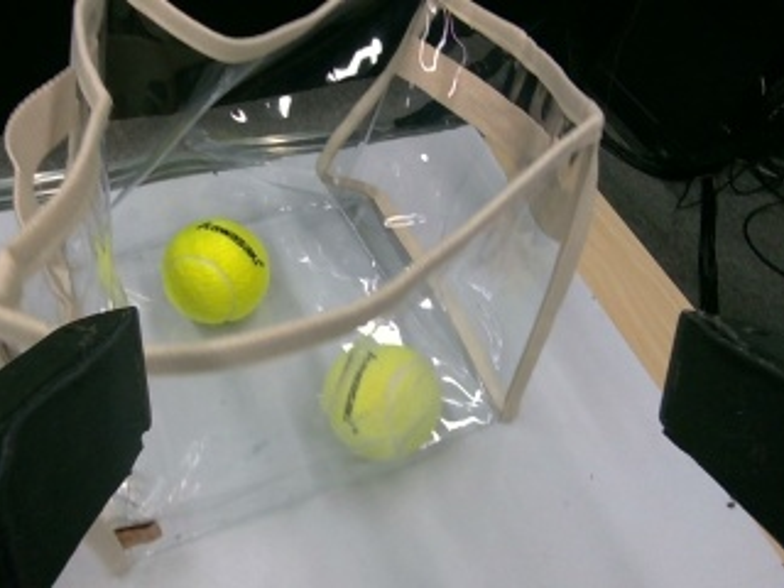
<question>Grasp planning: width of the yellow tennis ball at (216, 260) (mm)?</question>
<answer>That'd be about 64 mm.</answer>
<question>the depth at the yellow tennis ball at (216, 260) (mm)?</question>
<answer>It's about 321 mm away.</answer>
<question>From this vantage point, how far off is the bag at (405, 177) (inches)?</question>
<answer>17.7 in or so.</answer>
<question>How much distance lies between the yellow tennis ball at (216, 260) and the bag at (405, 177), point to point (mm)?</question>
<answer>roughly 196 mm</answer>
